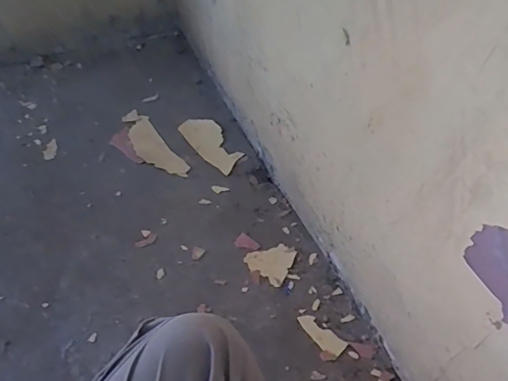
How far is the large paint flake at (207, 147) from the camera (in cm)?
105.1
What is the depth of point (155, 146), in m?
1.044
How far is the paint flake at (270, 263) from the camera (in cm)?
84.6
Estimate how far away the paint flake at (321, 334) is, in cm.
75.3
